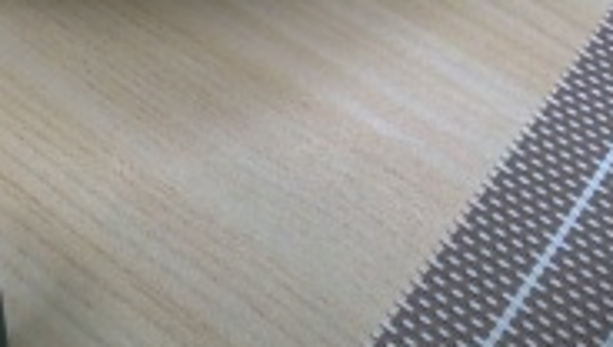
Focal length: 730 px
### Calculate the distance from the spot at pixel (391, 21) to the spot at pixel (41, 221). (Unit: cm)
6 centimeters

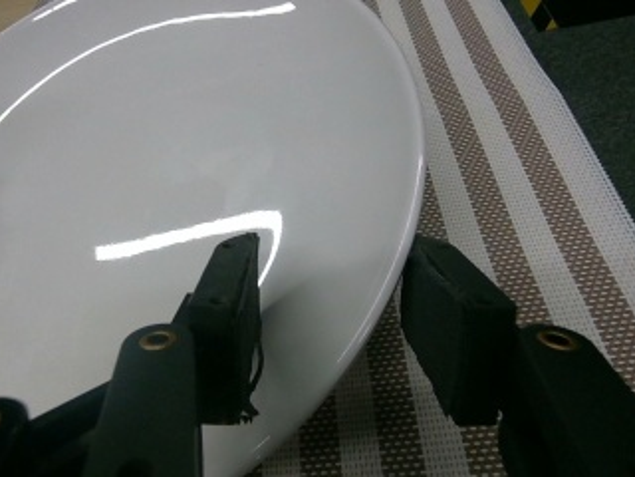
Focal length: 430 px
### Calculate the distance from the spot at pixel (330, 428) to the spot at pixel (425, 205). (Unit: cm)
9 centimeters

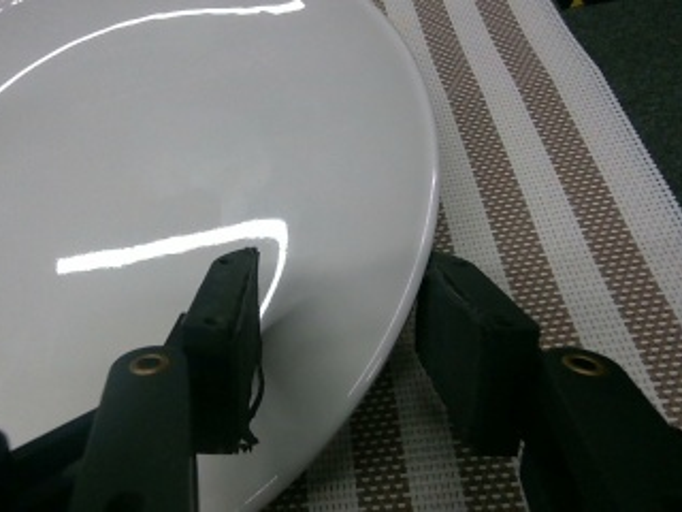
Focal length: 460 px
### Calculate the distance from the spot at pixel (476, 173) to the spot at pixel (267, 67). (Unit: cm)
7 centimeters

